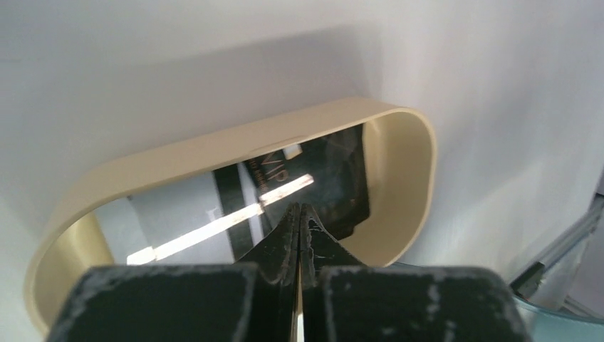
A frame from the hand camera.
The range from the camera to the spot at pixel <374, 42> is 17.5 centimeters.
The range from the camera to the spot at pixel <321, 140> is 17.0 centimeters.
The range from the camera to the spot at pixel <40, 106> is 11.2 centimeters.
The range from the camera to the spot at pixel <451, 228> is 30.8 centimeters.
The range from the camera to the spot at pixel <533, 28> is 24.9 centimeters.
